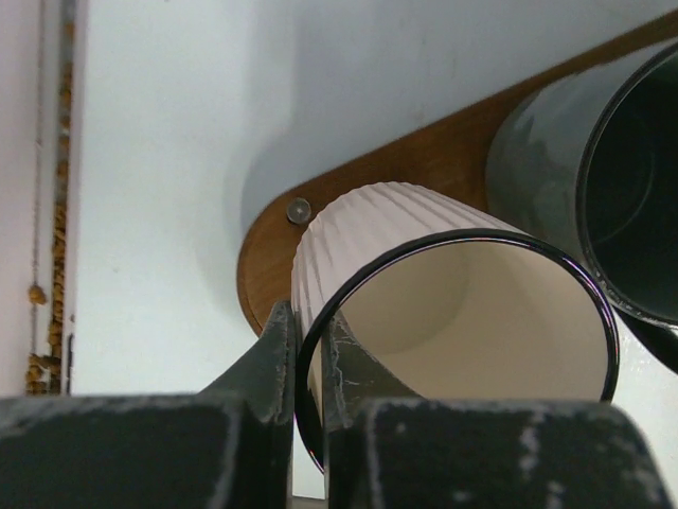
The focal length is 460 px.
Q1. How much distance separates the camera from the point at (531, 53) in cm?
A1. 23.6 cm from the camera.

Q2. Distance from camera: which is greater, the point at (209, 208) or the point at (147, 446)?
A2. The point at (209, 208), it's more distant.

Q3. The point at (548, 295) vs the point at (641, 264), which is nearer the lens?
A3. The point at (548, 295).

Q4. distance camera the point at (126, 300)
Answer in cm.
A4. The camera is 25.0 cm from the point at (126, 300).

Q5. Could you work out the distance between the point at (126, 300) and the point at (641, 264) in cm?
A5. I'd say 25.3 cm.

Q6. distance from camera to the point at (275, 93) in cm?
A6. Maybe 23.1 cm.

